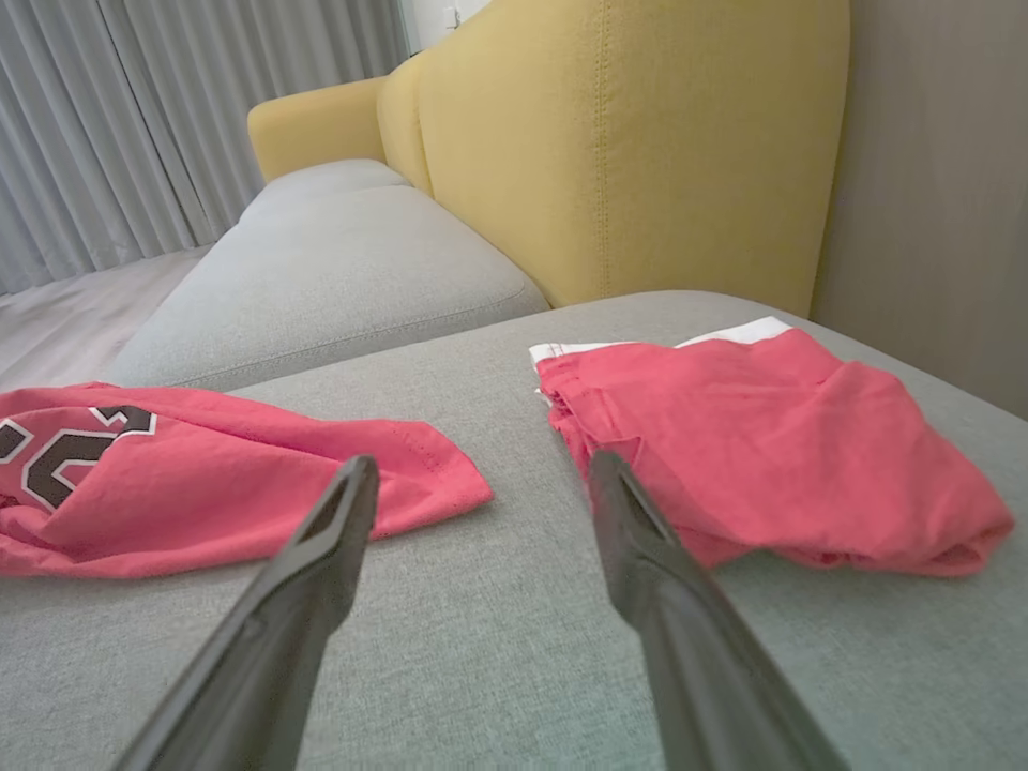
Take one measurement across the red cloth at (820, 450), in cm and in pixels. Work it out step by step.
Physical size ≈ 15.7 cm
Edges: (564, 438), (964, 457)
Size in the image = √((964 − 564)² + (457 − 438)²) = 400 px
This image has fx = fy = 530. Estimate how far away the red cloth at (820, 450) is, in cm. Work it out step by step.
Depth = focal length × physical size ÷ size in the image = 530 × 15.7 ÷ 400 = 20.8 cm
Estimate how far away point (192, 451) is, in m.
0.242
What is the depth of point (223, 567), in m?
0.234
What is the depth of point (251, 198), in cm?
322.3
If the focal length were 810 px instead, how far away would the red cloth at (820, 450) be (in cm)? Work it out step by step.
Depth = focal length × physical size ÷ size in the image = 810 × 15.7 ÷ 400 = 31.8 cm
